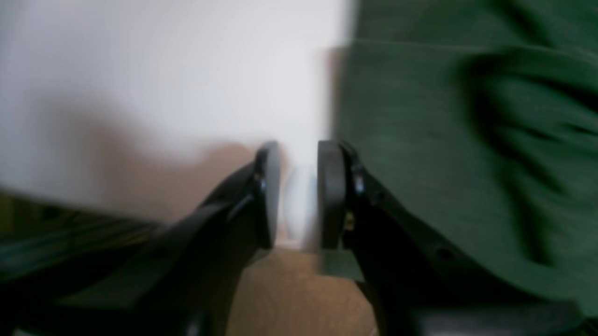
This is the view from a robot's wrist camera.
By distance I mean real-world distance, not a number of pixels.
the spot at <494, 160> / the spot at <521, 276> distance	6.3 cm
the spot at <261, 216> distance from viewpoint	9.2 cm
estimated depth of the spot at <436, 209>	13.8 cm
